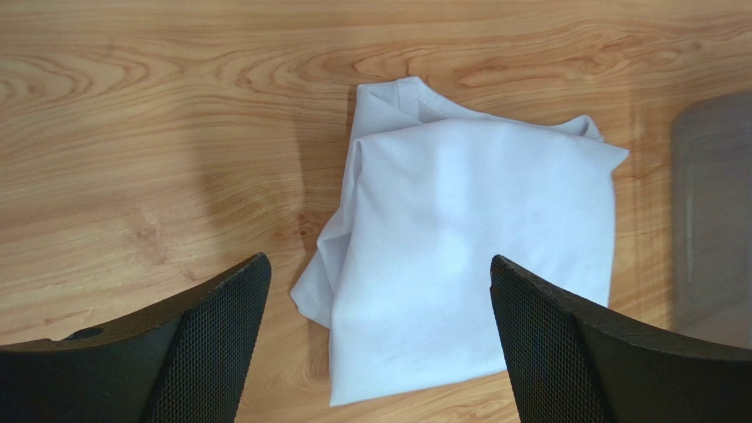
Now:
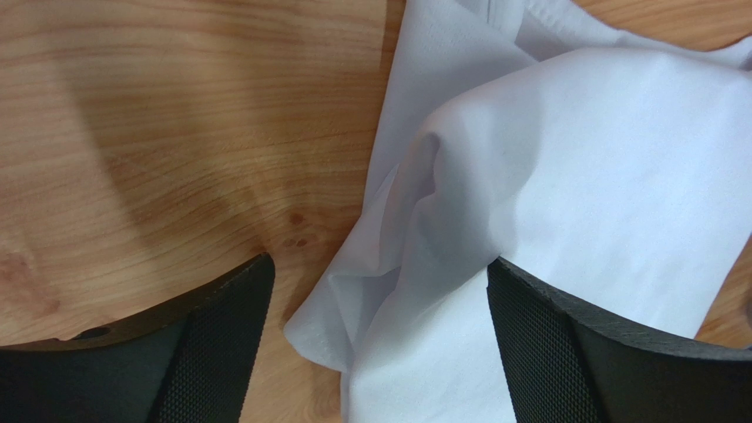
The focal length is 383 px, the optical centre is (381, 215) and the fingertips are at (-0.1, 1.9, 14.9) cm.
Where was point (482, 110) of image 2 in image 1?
[390, 143]
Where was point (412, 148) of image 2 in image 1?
[355, 166]
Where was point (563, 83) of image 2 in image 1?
[441, 135]
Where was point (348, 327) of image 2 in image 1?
[330, 279]
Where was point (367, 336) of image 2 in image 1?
[340, 280]
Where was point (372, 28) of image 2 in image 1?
[340, 114]
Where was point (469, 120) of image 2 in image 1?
[383, 147]
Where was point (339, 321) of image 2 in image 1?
[325, 277]
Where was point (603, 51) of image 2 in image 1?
[466, 120]
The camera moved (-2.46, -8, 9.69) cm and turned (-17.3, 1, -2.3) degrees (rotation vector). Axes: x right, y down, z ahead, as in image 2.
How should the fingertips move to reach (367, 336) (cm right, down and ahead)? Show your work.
Match in image 1: (340, 280)
Lens distortion: small
With the camera's turn undone = (340, 280) rotated by (17.3, -1, 2.3) degrees = (333, 162)
Shift in y = 162 - 336 = -174 px
Pixels from centre = 162 - 215 = -53 px
Depth = (focal length * move down - pixels from centre * move ahead) / shift = (383 * (-8) - (-53) * 9.69) / (-174) = (-3064 - (-513.57)) / (-174) = -2550.43 / (-174) = 14.7 cm
Right of the camera = (x - centre x) * depth / focal length = (367 - 381) * 14.7 / 383 = -0.5 cm
Down from the camera = (y - centre y) * depth / focal length = (336 - 215) * 14.7 / 383 = 4.6 cm
Offset = (right, down, depth) - fingertips = (-0.5, 4.6, 14.7) - (-0.1, 1.9, 14.9) = (-0.4, 2.7, -0.2) cm
Between the fingers? maybe
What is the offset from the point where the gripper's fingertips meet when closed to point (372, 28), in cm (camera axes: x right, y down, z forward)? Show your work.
Match in image 1: (340, 114)
Lens distortion: small
With the camera's turn undone = (340, 114) rotated by (17.3, -1, 2.3) degrees = (334, -27)
Shift in y = -27 - 28 = -55 px
Pixels from centre = -27 - 215 = -242 px
Depth = (focal length * move down - pixels from centre * move ahead) / shift = (383 * (-8) - (-242) * 9.69) / (-55) = (-3064 - (-2344.98)) / (-55) = -719.02 / (-55) = 13.1 cm
Right of the camera = (x - centre x) * depth / focal length = (372 - 381) * 13.1 / 383 = -0.3 cm
Down from the camera = (y - centre y) * depth / focal length = (28 - 215) * 13.1 / 383 = -6.4 cm
Offset = (right, down, depth) - fingertips = (-0.3, -6.4, 13.1) - (-0.1, 1.9, 14.9) = (-0.2, -8.3, -1.8) cm
Between the fingers? no
